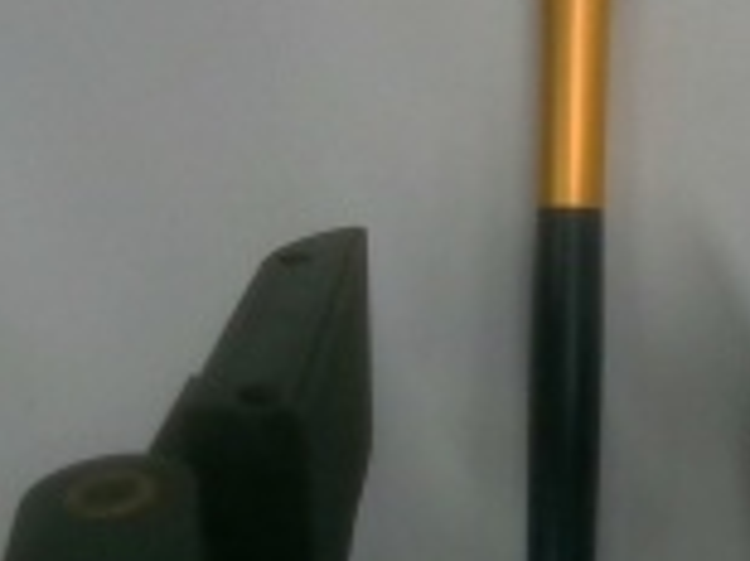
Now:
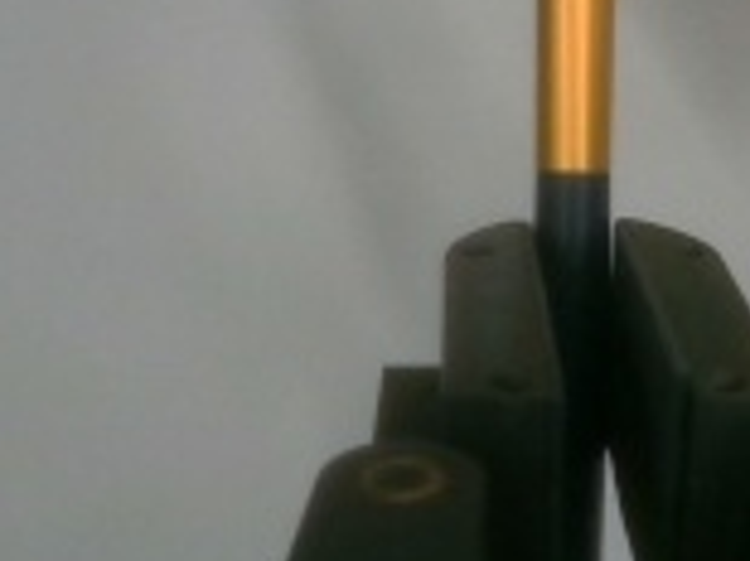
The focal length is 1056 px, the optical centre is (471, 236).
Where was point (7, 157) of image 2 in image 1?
out of view
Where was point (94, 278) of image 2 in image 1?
[9, 50]
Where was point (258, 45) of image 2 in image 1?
out of view
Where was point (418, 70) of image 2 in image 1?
out of view
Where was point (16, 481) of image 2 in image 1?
out of view
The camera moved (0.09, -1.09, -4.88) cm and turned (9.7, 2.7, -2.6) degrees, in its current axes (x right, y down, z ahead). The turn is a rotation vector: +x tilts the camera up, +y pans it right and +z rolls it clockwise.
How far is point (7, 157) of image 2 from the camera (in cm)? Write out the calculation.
Same point in image 1: out of view, so can't triangulate
Estimated depth ≈ 18.6 cm
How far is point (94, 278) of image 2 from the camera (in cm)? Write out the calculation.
Same point in image 1: (9, 50)
Lens distortion: small
With the camera's turn undone = (9, 50) rotated by (-9.7, -2.7, 2.6) degrees = (-38, 207)
Shift in x = -38 − 94 = -132 px
Pixels from centre = -38 − 471 = -509 px
Depth = (focal length × move right − pixels from centre × move ahead) ÷ shift = (1056 × 0.09 − (-509) × (-4.88)) ÷ (-132) = (95.04 − 2483.92) ÷ (-132) = -2388.88 ÷ (-132) = 18.1 cm
